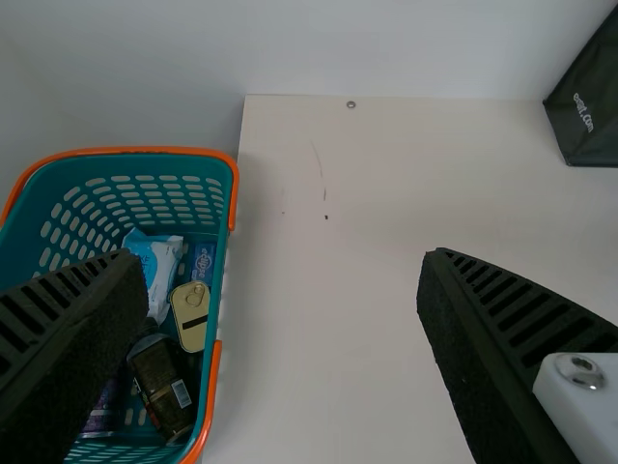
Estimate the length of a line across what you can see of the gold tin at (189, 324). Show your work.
True span ≈ 9.9 cm
Opposite edges: (189, 282), (189, 352)
Span in pixels = 352 - 282 = 70 px
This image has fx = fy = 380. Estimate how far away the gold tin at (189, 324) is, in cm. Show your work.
Distance from the camera = focal length × true span / span in pixels = 380 × 9.9 / 70 = 53.7 cm
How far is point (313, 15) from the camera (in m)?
0.49
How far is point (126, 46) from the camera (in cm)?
52.9
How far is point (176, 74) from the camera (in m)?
0.57
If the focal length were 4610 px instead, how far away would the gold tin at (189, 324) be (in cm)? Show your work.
Distance from the camera = focal length × true span / span in pixels = 4610 × 9.9 / 70 = 652.0 cm
